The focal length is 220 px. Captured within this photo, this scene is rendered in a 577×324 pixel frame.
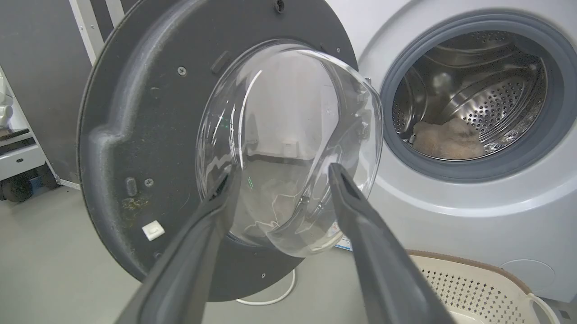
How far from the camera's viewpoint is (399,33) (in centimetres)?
42.5

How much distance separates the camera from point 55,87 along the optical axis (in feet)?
2.557

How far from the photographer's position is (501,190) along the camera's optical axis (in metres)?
0.456

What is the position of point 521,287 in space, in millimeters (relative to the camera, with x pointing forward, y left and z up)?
(412, -476, -265)

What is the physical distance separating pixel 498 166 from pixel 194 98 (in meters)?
0.592

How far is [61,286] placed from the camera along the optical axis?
2.365 feet

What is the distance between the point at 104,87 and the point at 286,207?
20.7 cm

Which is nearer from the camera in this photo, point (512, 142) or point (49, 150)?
point (512, 142)

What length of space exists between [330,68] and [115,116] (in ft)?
0.749

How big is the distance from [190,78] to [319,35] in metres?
0.206

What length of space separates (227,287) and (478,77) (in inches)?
35.10

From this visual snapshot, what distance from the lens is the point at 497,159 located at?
0.469 meters

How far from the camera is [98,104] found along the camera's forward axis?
17.4 centimetres

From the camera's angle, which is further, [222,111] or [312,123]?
[312,123]

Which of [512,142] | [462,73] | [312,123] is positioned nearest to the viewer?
[312,123]

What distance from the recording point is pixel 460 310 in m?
0.515

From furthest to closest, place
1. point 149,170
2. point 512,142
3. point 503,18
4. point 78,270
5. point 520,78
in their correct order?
1. point 78,270
2. point 520,78
3. point 512,142
4. point 503,18
5. point 149,170

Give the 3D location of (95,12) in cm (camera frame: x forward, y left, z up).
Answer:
(60.8, 55.9, 42.6)

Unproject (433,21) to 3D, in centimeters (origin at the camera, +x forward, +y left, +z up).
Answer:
(39.1, -26.9, 25.0)

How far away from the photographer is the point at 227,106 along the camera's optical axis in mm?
223

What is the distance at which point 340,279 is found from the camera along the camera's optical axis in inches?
25.47

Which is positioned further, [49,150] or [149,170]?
[49,150]

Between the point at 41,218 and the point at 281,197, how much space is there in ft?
5.579
